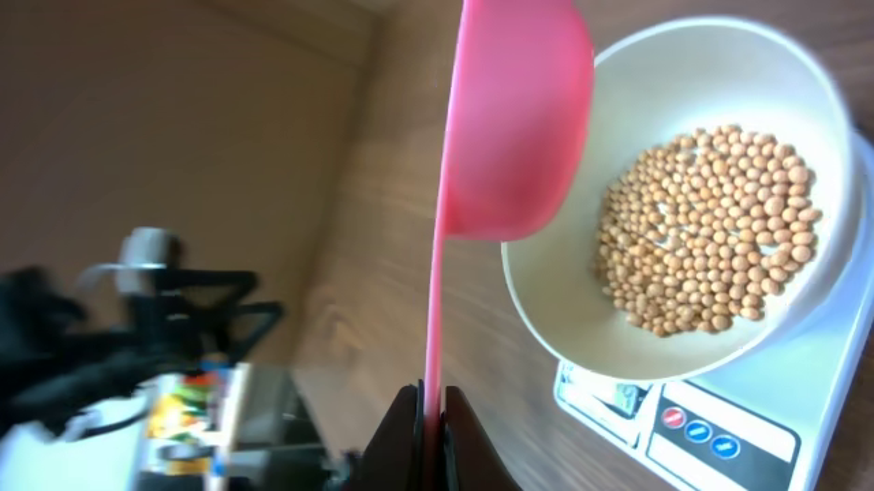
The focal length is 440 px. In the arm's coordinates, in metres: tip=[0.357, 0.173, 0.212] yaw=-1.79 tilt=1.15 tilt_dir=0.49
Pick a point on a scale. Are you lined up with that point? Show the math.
Scale: at (765, 411)
Going straight down, the gripper lands at: (797, 404)
Error right in the picture ≈ -0.014 m
Error up in the picture ≈ -0.003 m
Picture right, in the arm's axes = (cos(yaw), sin(yaw)) = (cos(-1.79), sin(-1.79)) = (-0.217, -0.976)
Picture up, in the arm's axes = (-sin(yaw), cos(yaw)) = (0.976, -0.217)
Move = error right × picture right + error up × picture up = -0.014 × (-0.217, -0.976) + (-0.003) × (0.976, -0.217) = (0.000, 0.014) m
New position = tip + move = (0.357, 0.173) + (0.000, 0.014) = (0.357, 0.187) m
Length of the move = √(0.000² + 0.014²) = 0.014 m
Lined up (within 0.02 m)? 0.014 < 0.02, so yes
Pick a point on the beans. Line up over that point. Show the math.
Beans: at (703, 232)
Going straight down, the gripper lands at: (797, 404)
Error right in the picture ≈ -0.013 m
Error up in the picture ≈ 0.084 m
Picture right, in the arm's axes = (cos(yaw), sin(yaw)) = (cos(-1.79), sin(-1.79)) = (-0.217, -0.976)
Picture up, in the arm's axes = (-sin(yaw), cos(yaw)) = (0.976, -0.217)
Move = error right × picture right + error up × picture up = -0.013 × (-0.217, -0.976) + 0.084 × (0.976, -0.217) = (0.085, -0.006) m
New position = tip + move = (0.357, 0.173) + (0.085, -0.006) = (0.442, 0.167) m
Length of the move = √(0.085² + (-0.006)²) = 0.085 m
Lined up to begin with (within 0.02 m)? 0.085 ≥ 0.02, so no
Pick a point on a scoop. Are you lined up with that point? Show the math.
Scoop: at (512, 124)
Going straight down, the gripper lands at: (797, 404)
Error right in the picture ≈ 0.018 m (measured in the arm's xy plane; from this camera angle, the point appears left of the landing spot)
Error up in the picture ≈ 0.066 m
Picture right, in the arm's axes = (cos(yaw), sin(yaw)) = (cos(-1.79), sin(-1.79)) = (-0.217, -0.976)
Picture up, in the arm's axes = (-sin(yaw), cos(yaw)) = (0.976, -0.217)
Move = error right × picture right + error up × picture up = 0.018 × (-0.217, -0.976) + 0.066 × (0.976, -0.217) = (0.061, -0.032) m
New position = tip + move = (0.357, 0.173) + (0.061, -0.032) = (0.418, 0.141) m
Length of the move = √(0.061² + (-0.032)²) = 0.069 m
Lined up (within 0.02 m)? 0.069 ≥ 0.02, so no
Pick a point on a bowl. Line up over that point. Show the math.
Bowl: at (820, 82)
Going straight down, the gripper lands at: (797, 404)
Error right in the picture ≈ 0.057 m
Error up in the picture ≈ 0.103 m
Picture right, in the arm's axes = (cos(yaw), sin(yaw)) = (cos(-1.79), sin(-1.79)) = (-0.217, -0.976)
Picture up, in the arm's axes = (-sin(yaw), cos(yaw)) = (0.976, -0.217)
Move = error right × picture right + error up × picture up = 0.057 × (-0.217, -0.976) + 0.103 × (0.976, -0.217) = (0.088, -0.078) m
New position = tip + move = (0.357, 0.173) + (0.088, -0.078) = (0.445, 0.095) m
Length of the move = √(0.088² + (-0.078)²) = 0.118 m
Lined up to begin with (within 0.02 m)? 0.118 ≥ 0.02, so no
